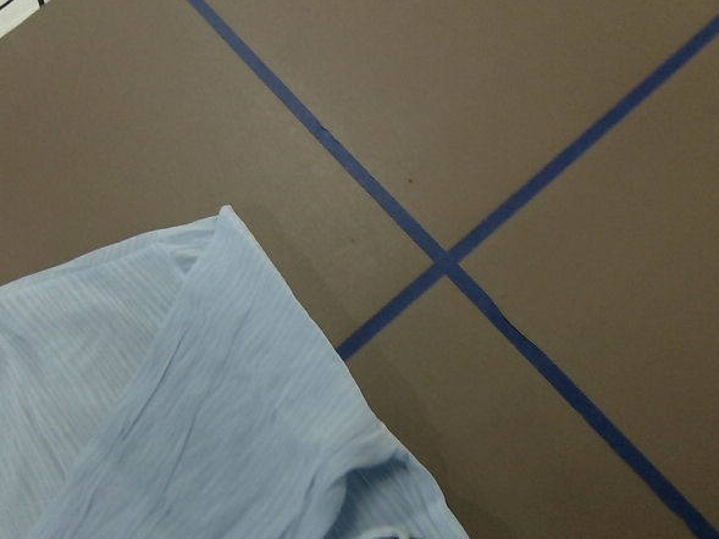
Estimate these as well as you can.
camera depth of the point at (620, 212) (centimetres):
34.4
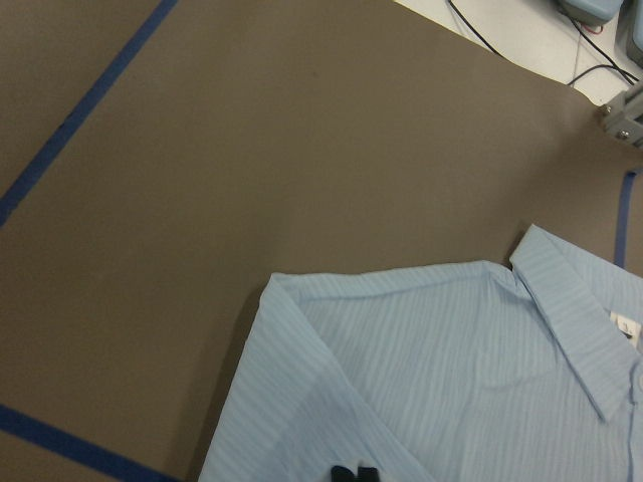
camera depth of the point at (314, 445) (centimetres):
25.8
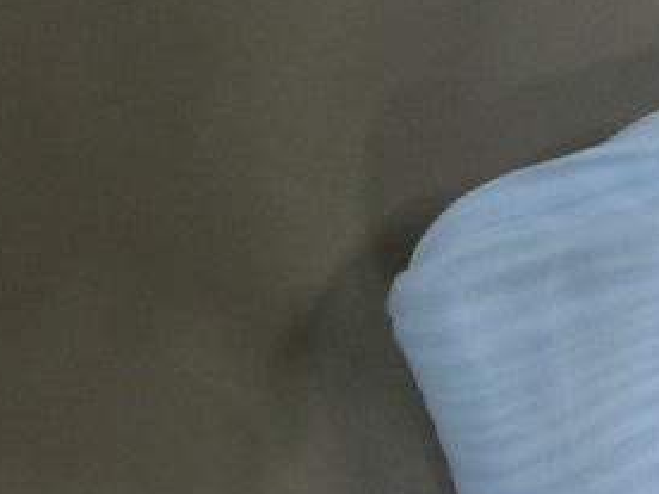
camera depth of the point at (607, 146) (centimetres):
17.6
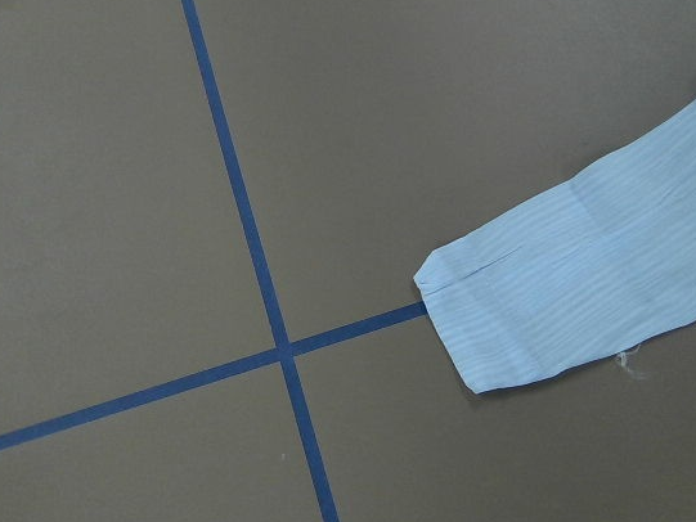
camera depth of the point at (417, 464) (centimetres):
40.3
